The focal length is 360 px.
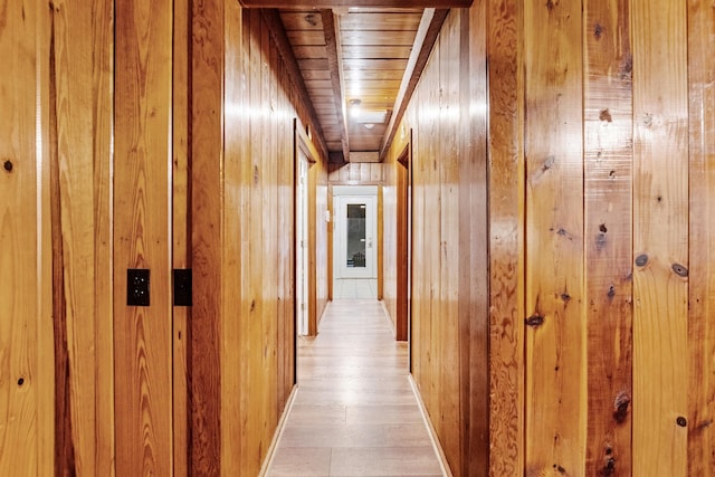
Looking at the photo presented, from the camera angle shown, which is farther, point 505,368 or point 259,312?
point 259,312

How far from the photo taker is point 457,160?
1.65 meters

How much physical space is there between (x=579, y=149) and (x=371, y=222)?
8.17 meters

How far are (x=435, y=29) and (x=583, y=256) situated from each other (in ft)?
5.01

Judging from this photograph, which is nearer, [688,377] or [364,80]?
[688,377]

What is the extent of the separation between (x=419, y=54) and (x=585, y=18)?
4.40 ft

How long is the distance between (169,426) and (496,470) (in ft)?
3.38

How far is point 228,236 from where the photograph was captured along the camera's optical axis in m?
1.21

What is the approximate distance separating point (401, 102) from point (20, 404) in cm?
313

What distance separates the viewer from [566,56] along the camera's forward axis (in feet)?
3.60

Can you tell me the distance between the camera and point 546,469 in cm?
111

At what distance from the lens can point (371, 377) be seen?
3.03 metres

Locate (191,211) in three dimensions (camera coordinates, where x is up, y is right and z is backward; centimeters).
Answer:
(9, -53, -116)

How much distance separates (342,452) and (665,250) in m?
1.80

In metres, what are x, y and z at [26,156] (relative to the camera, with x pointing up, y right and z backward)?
(0.18, -0.74, -0.81)

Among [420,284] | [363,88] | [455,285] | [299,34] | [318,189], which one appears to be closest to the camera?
[455,285]

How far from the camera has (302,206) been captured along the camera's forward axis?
434cm

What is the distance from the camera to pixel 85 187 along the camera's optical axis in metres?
1.01

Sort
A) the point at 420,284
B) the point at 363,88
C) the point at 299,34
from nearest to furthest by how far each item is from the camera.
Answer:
the point at 299,34 < the point at 420,284 < the point at 363,88

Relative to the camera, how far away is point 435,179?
7.34 feet

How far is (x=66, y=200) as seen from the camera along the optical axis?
0.93 m

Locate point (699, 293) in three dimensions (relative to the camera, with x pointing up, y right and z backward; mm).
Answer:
(-157, 981, -1039)

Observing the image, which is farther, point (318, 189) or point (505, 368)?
point (318, 189)
